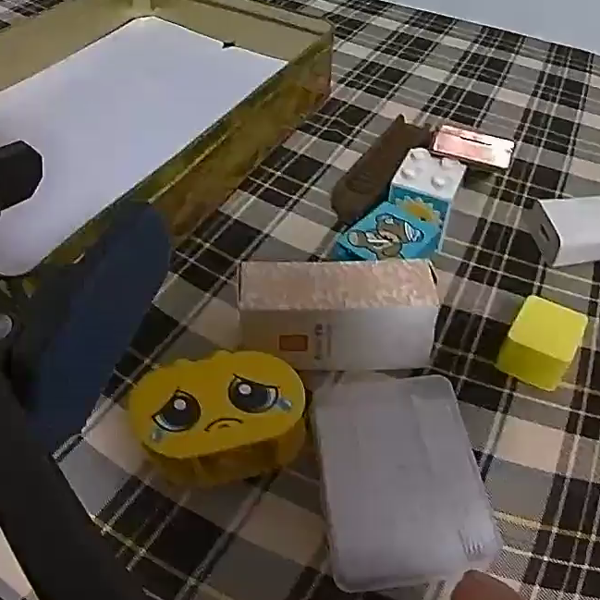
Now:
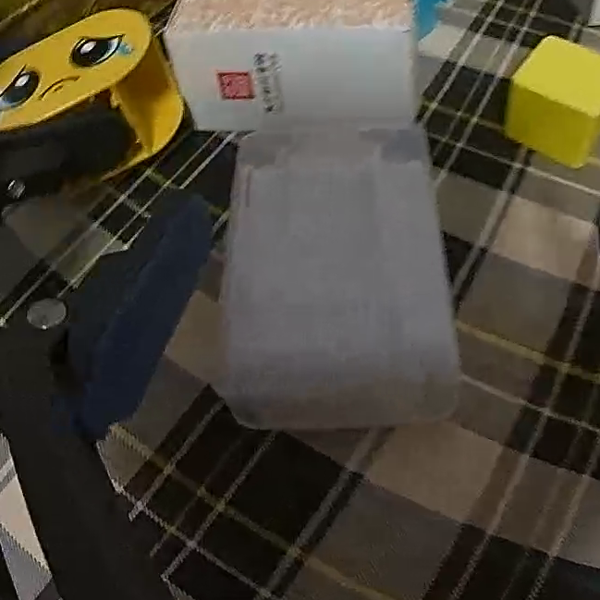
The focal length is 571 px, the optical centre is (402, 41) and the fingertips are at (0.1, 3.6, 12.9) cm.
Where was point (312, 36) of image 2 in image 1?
[364, 314]
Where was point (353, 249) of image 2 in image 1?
[414, 469]
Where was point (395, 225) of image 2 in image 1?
[437, 448]
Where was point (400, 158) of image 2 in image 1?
[433, 399]
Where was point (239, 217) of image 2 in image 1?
[324, 450]
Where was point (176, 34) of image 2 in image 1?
[249, 307]
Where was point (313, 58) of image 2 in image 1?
[363, 329]
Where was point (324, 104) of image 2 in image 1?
[365, 356]
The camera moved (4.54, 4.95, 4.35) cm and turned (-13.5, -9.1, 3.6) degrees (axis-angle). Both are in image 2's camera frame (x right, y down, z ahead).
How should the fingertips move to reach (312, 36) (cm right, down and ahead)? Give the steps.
In image 1: (364, 314)
Lens distortion: large, but it mostly cancels out here
Corrected for the turn = (364, 314) rotated by (13.5, 9.1, -3.6) degrees = (467, 162)
Disparity in x = 467 − 312 = 155 px
Pixels from centre = 467 − 402 = 65 px
Depth = (focal length × move right − pixels from centre × move ahead) ÷ disparity = (571 × 4.54 − 65 × 4.35) ÷ 155 = (2592.34 − 282.75) ÷ 155 = 2309.59 ÷ 155 = 14.9 cm
Right of the camera = (x − centre x) × depth ÷ focal length = (312 − 402) × 14.9 ÷ 571 = -2.3 cm
Down from the camera = (y − centre y) × depth ÷ focal length = (36 − 41) × 14.9 ÷ 571 = -0.1 cm
Offset = (right, down, depth) − fingertips = (-2.3, -0.1, 14.9) − (0.1, 3.6, 12.9) = (-2.4, -3.7, 2.0) cm
Between the fingers? no
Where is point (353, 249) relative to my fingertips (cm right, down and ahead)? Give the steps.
In image 1: (414, 469)
Lens distortion: large, but it mostly cancels out here
Corrected for the turn = (414, 469) rotated by (13.5, 9.1, -3.6) degrees = (519, 289)
Disparity in x = 519 − 353 = 166 px
Pixels from centre = 519 − 402 = 117 px
Depth = (focal length × move right − pixels from centre × move ahead) ÷ disparity = (571 × 4.54 − 117 × 4.35) ÷ 166 = (2592.34 − 508.95) ÷ 166 = 2083.39 ÷ 166 = 12.6 cm
Right of the camera ≈ -1.1 cm
Down from the camera ≈ 4.8 cm
Offset = (right, down, depth) − fingertips = (-1.1, 4.8, 12.6) − (0.1, 3.6, 12.9) = (-1.2, 1.2, -0.3) cm
Between the fingers? yes
